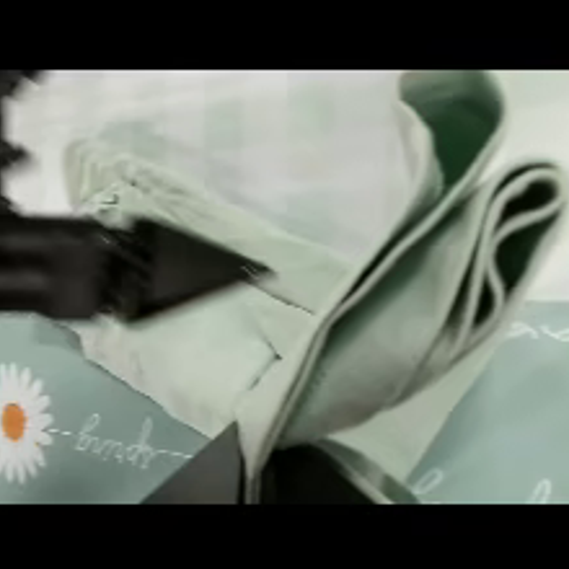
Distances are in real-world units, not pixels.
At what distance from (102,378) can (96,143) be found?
222 millimetres

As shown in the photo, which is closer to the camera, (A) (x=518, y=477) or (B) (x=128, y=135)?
(A) (x=518, y=477)

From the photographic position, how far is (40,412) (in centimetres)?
57.9

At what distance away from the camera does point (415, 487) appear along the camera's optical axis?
395 millimetres

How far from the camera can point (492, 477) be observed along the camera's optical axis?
1.221 ft

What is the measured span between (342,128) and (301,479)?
34.4 cm

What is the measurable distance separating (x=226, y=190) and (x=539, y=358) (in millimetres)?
264

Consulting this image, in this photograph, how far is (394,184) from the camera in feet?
1.386

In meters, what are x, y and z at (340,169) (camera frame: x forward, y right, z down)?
(0.441, 0.040, -0.084)

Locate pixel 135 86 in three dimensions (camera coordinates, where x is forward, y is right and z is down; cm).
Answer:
(54.0, -13.4, -17.9)

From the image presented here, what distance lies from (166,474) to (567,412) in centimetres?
31.7

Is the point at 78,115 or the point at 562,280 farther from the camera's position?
the point at 78,115

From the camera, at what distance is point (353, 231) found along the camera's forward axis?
435 millimetres

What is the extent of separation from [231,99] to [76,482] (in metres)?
0.379

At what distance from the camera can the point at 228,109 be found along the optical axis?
49.2 centimetres

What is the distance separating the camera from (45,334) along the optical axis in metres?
0.583

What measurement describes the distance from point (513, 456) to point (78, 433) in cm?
38.7

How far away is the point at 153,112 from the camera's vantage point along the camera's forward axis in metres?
0.530

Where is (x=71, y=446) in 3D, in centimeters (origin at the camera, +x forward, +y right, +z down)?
(55.7, -20.7, 15.7)

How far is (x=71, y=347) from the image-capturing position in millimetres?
566

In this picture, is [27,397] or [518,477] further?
[27,397]
